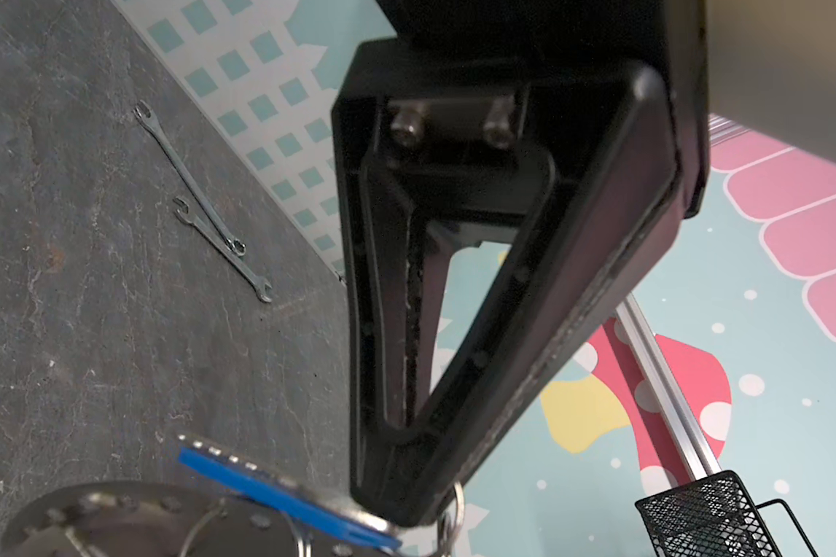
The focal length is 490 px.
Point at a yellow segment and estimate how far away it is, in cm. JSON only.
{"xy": [583, 410], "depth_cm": 66.7}
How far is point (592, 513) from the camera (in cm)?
59.7
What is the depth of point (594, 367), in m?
0.693
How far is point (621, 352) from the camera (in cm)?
69.0
